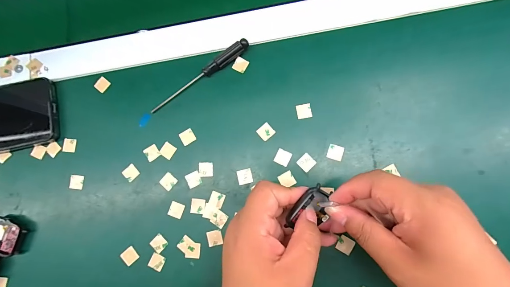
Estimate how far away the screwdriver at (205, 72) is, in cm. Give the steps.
Edge pixels: (151, 113), (247, 41)
Real size across the line of sight ≈ 13.6 cm
Size in the image = √((247 − 151)² + (113 − 41)²) = 120 px
Focal length ≈ 260 px
Distance from the camera = focal length × real size / size in the image = 260 × 13.6 / 120 = 29.5 cm
